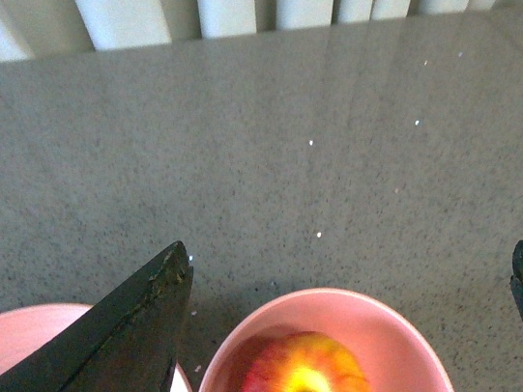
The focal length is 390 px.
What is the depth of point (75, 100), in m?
0.393
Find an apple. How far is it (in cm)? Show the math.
Location: (302, 362)
Edge pixels: (253, 362), (356, 362)
Span in the image = 356 − 253 = 103 px
Real span ≈ 5.3 cm
Distance = focal length × real span ÷ span in the image = 390 × 5.3 ÷ 103 = 20.1 cm
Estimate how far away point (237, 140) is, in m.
0.375
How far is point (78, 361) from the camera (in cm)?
6.2
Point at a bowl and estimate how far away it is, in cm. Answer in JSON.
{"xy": [398, 362], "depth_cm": 21.8}
